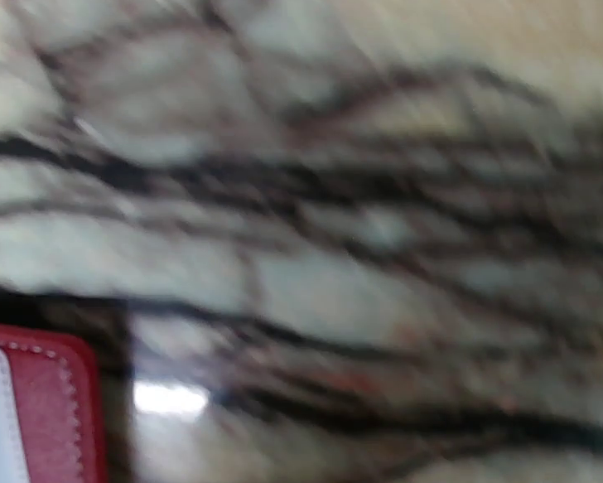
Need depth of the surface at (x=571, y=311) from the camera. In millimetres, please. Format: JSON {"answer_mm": 78}
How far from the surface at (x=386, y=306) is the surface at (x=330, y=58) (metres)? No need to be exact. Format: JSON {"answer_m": 0.04}
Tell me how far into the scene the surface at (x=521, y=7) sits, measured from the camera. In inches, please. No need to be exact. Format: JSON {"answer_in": 3}
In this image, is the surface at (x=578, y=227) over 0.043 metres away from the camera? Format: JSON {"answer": true}
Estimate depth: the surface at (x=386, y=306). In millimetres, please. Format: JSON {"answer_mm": 81}
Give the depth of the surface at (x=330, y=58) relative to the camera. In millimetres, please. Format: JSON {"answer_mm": 76}
